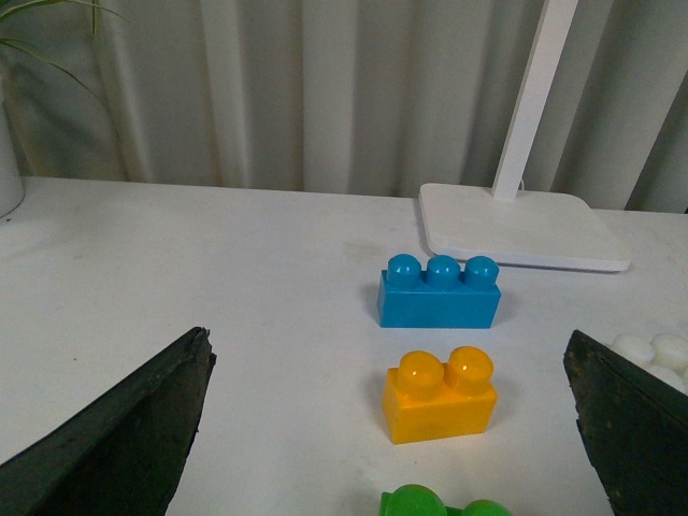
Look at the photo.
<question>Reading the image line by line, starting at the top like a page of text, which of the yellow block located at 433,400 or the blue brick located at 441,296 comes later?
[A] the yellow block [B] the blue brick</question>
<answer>A</answer>
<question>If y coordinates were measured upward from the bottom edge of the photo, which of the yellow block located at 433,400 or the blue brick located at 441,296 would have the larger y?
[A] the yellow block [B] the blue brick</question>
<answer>B</answer>
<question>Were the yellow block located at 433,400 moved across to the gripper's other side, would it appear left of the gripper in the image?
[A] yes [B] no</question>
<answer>A</answer>
